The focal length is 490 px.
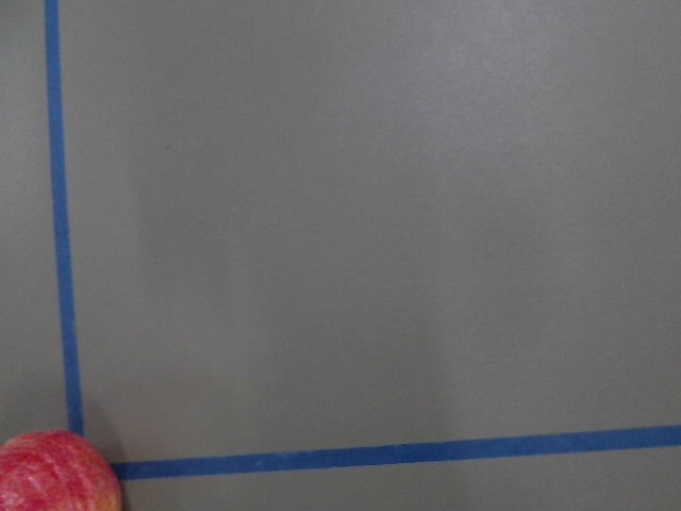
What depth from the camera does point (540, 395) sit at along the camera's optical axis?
0.253 metres

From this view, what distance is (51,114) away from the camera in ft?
1.028

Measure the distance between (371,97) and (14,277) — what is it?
9.73 inches

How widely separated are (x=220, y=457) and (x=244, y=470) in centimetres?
1.5

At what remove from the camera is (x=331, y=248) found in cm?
27.7

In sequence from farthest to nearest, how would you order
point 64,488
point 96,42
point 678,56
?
point 96,42, point 678,56, point 64,488

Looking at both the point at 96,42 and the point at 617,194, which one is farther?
the point at 96,42

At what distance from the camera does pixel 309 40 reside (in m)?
0.291

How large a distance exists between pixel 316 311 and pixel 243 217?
0.070 m

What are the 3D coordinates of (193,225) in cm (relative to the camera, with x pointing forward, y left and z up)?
(29.2, 8.8, 1.7)

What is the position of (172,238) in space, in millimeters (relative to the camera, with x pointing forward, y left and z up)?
(293, 100, 9)

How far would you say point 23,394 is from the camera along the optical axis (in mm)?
298

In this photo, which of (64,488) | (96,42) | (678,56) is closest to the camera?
(64,488)

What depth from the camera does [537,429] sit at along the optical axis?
0.252 metres

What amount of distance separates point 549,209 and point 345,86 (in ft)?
0.437

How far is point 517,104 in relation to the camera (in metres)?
0.269

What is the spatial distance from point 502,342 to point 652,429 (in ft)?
0.271

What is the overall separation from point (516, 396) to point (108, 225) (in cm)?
25.5

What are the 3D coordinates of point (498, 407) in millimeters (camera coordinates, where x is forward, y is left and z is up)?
(256, -82, -80)

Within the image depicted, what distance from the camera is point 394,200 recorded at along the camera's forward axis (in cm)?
27.4

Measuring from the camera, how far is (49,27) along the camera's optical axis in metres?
0.320

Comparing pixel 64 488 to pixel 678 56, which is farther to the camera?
pixel 678 56
